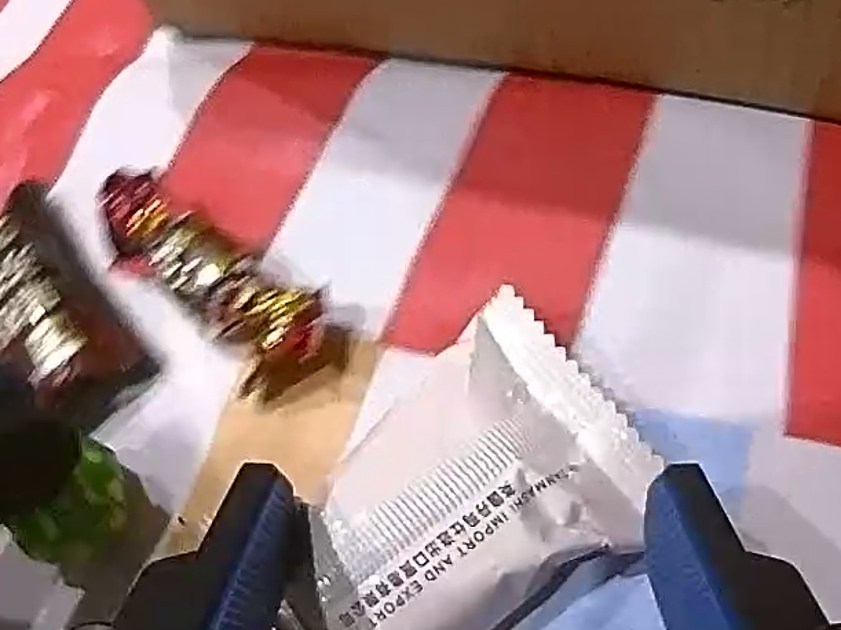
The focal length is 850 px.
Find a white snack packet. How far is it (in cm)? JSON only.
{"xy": [507, 472], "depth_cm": 12.4}
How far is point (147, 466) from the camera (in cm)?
15.6
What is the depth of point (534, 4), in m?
0.16
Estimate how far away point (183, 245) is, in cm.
15.6
